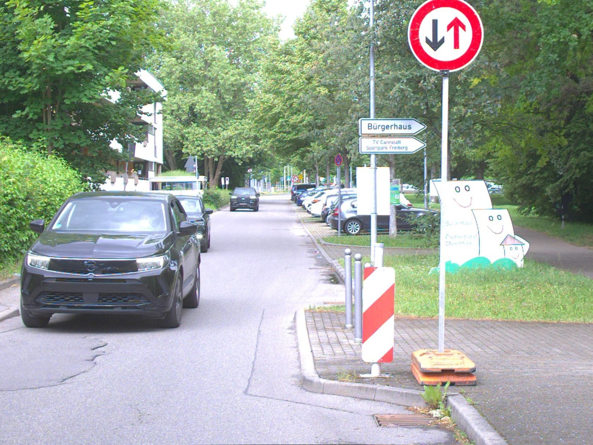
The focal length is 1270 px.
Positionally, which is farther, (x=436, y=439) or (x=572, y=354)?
(x=572, y=354)

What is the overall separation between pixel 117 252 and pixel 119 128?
19790mm

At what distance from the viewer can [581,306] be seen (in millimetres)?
18417

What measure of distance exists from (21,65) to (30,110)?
1486 mm

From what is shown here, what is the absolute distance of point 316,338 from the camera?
13977 millimetres

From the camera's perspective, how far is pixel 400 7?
2733 centimetres

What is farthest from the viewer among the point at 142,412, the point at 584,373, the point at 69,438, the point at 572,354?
the point at 572,354

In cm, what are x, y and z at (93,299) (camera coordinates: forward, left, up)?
(1478, 236, -89)

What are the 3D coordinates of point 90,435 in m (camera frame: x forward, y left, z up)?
(8.31, 1.35, -1.38)

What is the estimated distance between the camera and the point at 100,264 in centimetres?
1473

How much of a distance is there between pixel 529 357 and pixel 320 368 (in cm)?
254

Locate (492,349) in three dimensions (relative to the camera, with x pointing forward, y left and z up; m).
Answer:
(13.03, -2.01, -1.29)

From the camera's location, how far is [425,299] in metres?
18.0

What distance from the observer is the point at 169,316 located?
49.6 feet

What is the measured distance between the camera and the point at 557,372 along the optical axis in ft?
35.5

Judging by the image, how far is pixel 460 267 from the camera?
23310mm

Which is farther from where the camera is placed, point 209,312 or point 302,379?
point 209,312

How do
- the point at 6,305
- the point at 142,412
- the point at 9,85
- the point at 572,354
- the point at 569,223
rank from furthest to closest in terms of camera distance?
the point at 569,223, the point at 9,85, the point at 6,305, the point at 572,354, the point at 142,412

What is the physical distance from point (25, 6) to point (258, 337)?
18166 millimetres

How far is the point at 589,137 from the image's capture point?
47693 mm

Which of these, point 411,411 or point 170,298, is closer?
point 411,411

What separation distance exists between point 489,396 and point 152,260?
6306 mm

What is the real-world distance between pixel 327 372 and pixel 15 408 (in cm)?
295
